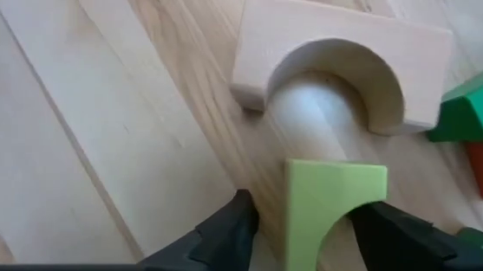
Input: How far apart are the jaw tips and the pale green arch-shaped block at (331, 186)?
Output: ~35 millimetres
